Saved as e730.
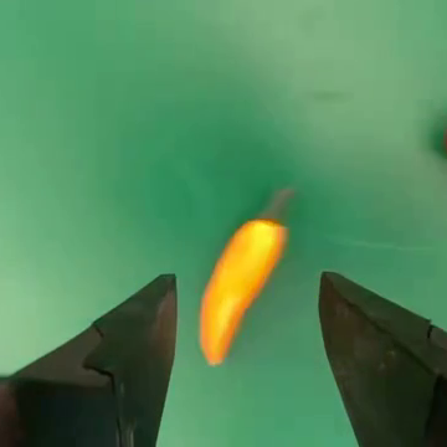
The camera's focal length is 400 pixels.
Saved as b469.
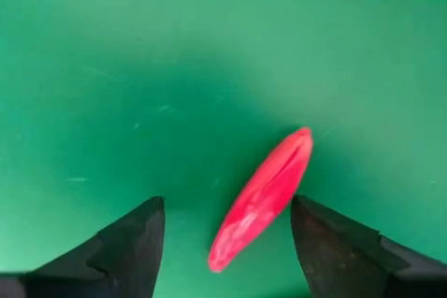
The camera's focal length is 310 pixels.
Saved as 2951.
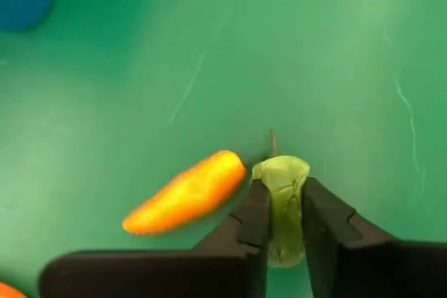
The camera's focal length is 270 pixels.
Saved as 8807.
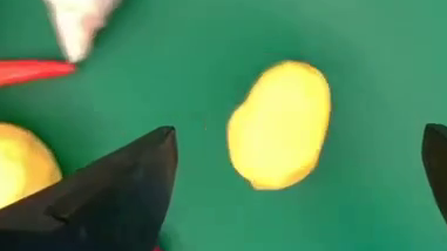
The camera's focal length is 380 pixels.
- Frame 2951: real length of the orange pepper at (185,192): 5.3 centimeters.
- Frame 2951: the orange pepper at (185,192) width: 2.0 centimeters.
